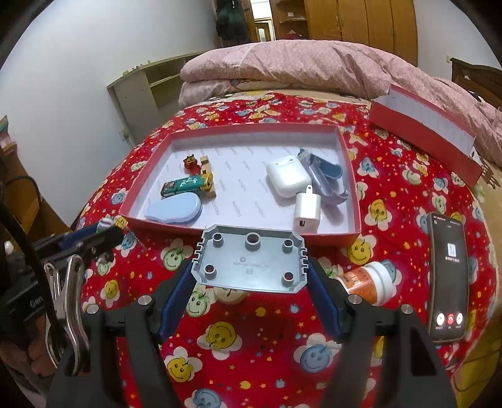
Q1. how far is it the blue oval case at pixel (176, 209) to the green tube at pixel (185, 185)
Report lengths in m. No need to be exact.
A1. 0.03m.

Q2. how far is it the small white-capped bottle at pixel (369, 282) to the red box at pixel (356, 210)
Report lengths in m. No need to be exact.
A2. 0.07m.

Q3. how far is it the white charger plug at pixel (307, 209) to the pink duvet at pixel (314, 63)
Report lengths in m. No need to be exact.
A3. 0.66m.

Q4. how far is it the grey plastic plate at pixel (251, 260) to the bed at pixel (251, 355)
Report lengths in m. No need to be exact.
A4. 0.10m.

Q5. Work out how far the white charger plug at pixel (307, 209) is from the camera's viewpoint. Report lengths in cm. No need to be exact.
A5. 18cm.

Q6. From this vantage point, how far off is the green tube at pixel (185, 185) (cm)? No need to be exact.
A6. 23cm.

